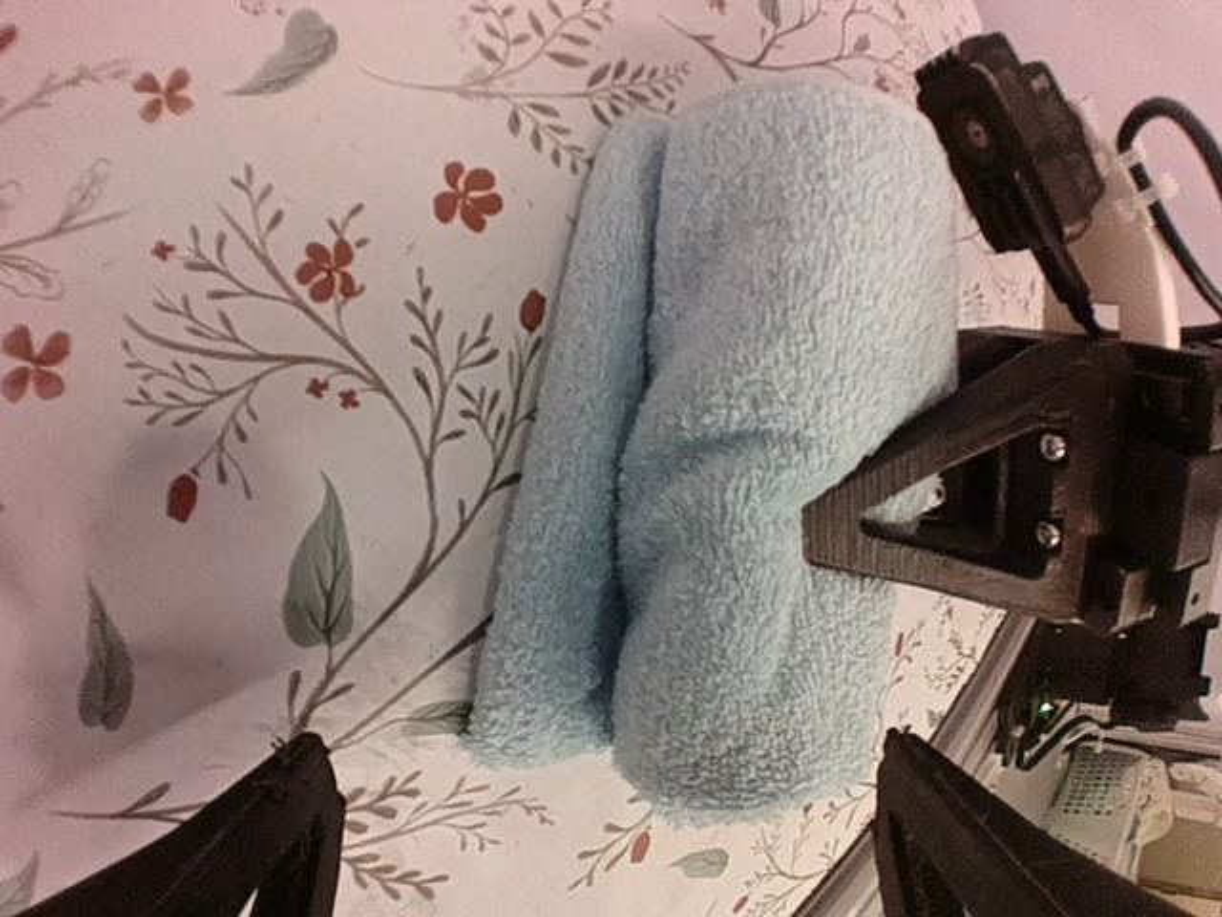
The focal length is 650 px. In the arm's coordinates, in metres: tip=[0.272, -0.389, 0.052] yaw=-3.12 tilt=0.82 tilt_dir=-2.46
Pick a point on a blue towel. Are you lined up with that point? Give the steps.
Blue towel: pixel (757, 310)
Going straight down, the gripper lands at: (470, 700)
Error right in the picture ≈ 0.037 m
Error up in the picture ≈ 0.078 m
Picture right, in the arm's axes = (cos(yaw), sin(yaw)) = (cos(-3.12), sin(-3.12)) = (-1.000, -0.022)
Picture up, in the arm's axes = (-sin(yaw), cos(yaw)) = (0.022, -1.000)
Move = error right * picture right + error up * picture up = 0.037 * (-1.000, -0.022) + 0.078 * (0.022, -1.000) = (-0.035, -0.079) m
New position = tip + move = (0.272, -0.389) + (-0.035, -0.079) = (0.237, -0.468) m
Distance to move = sqrt((-0.035)^2 + (-0.079)^2) = 0.086 m
Lined up (within 0.02 m)? 0.086 >= 0.02, so no
